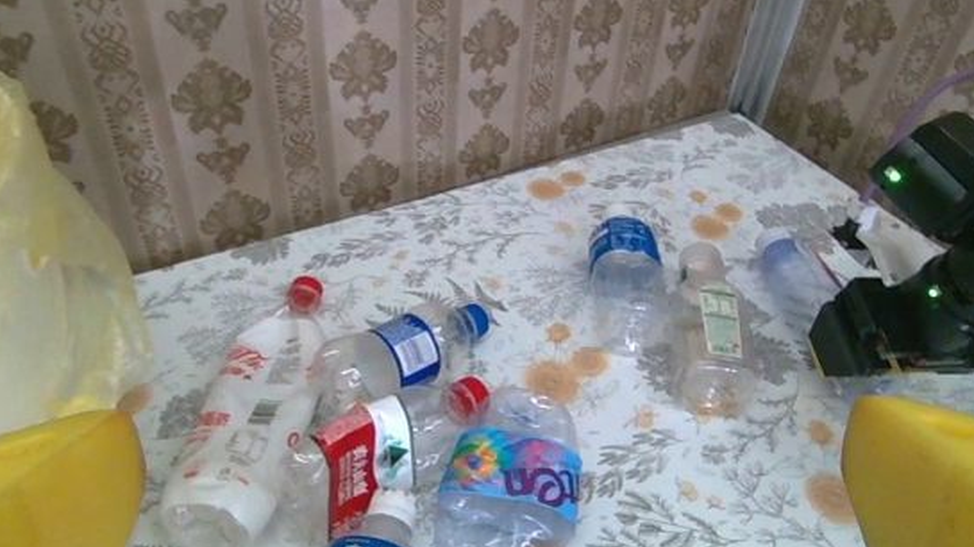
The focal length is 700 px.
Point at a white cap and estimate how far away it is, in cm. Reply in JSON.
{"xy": [390, 503], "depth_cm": 43.5}
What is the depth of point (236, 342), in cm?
55.7
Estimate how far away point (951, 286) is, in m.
0.45
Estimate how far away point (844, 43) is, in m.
0.85
